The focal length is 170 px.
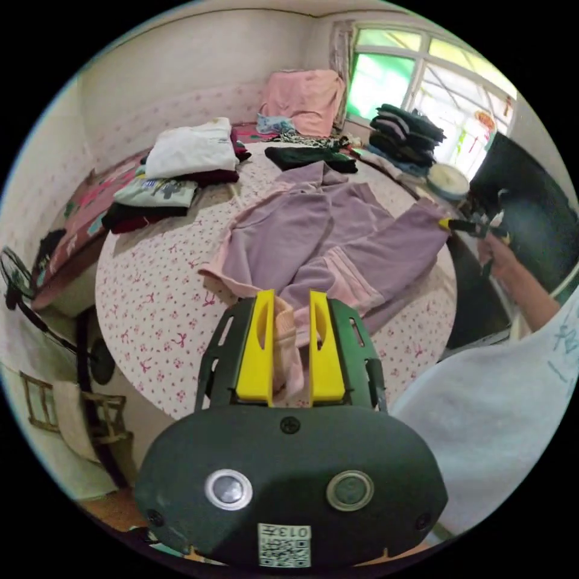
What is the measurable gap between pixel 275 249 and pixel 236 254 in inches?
3.20

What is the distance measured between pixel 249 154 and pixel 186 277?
62.5 centimetres

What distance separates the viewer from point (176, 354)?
24.9cm

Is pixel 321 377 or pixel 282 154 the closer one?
pixel 321 377

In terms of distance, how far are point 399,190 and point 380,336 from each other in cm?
77.3

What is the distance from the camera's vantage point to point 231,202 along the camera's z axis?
0.45 metres

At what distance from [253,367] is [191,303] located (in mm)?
287

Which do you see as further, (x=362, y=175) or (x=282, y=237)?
(x=362, y=175)

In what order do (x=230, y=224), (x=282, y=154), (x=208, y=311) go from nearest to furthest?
1. (x=208, y=311)
2. (x=230, y=224)
3. (x=282, y=154)

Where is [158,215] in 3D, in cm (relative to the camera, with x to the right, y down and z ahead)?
(-37.2, -22.0, 35.6)

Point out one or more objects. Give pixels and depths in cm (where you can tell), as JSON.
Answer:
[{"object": "round table", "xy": [151, 301], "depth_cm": 28.7}, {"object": "purple long sleeve", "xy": [313, 235], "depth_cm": 36.0}, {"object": "pink cuff", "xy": [284, 337]}]

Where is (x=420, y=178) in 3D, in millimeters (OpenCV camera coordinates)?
(760, -681, 689)

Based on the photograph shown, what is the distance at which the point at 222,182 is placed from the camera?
1.635 ft

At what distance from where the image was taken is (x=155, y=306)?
0.28 m

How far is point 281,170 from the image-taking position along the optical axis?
57.3 cm

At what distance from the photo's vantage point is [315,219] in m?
0.36

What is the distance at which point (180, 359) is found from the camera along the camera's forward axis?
0.25m

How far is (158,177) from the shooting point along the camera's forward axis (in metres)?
0.32
